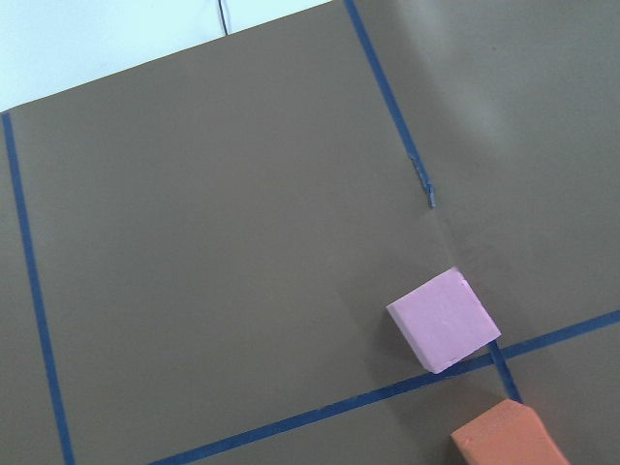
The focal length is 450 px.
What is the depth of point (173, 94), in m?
0.480
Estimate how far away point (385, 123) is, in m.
0.453
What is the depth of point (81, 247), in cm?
45.2
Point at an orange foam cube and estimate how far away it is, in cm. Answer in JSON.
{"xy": [509, 435], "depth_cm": 34.1}
